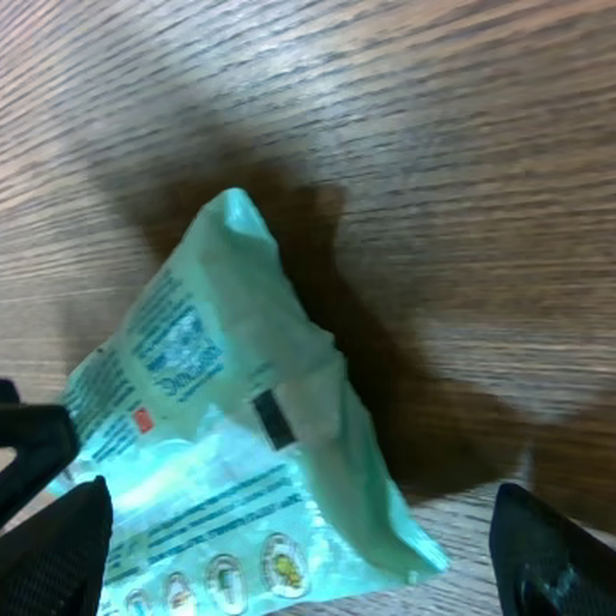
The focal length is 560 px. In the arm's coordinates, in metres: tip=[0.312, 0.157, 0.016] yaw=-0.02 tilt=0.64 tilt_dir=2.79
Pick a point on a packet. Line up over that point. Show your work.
Packet: pixel (262, 522)
Going straight down, the gripper lands at: (316, 496)
Gap right in the image: about -0.013 m
Gap up in the image: about -0.011 m
Image right, in the arm's axes = (cos(yaw), sin(yaw)) = (cos(-0.02), sin(-0.02)) = (1.000, -0.020)
Image up, in the arm's axes = (-sin(yaw), cos(yaw)) = (0.020, 1.000)
Move = gap right * image right + gap up * image up = -0.013 * (1.000, -0.020) + (-0.011) * (0.020, 1.000) = (-0.013, -0.011) m
New position = tip + move = (0.312, 0.157) + (-0.013, -0.011) = (0.299, 0.146) m
Distance to move = sqrt((-0.013)^2 + (-0.011)^2) = 0.017 m
Lined up before the move (within 0.02 m)? 0.017 < 0.02, so yes
